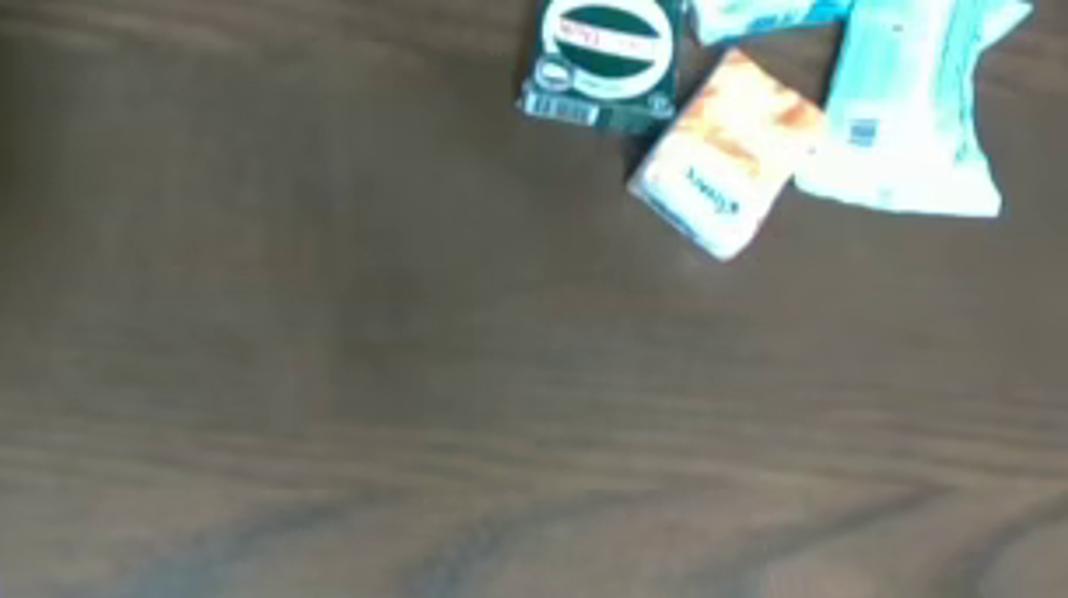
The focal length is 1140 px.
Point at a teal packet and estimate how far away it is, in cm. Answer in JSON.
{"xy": [600, 78], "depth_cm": 47.4}
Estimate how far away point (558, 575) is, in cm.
42.7
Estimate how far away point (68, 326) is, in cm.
43.3
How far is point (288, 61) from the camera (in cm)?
48.2
